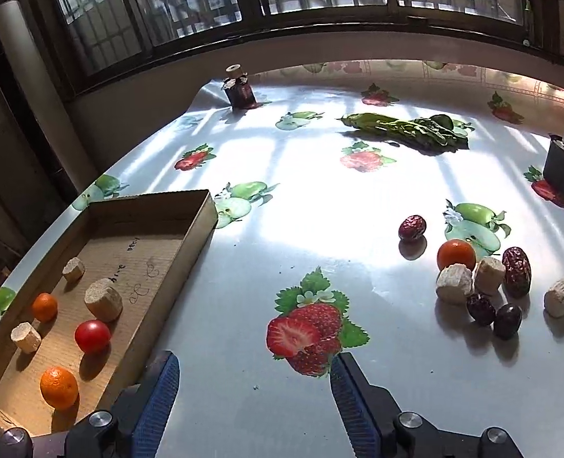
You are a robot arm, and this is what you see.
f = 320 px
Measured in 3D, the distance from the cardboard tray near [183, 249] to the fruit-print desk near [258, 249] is 69 millimeters.
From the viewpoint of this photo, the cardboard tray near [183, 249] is 267 millimeters away.
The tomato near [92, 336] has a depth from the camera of 212 millimeters.
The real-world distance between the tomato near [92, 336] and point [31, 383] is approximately 104 millimeters.
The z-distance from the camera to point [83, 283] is 299 millimeters.
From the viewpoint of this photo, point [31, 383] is 203 millimeters away.
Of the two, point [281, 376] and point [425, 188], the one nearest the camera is point [281, 376].
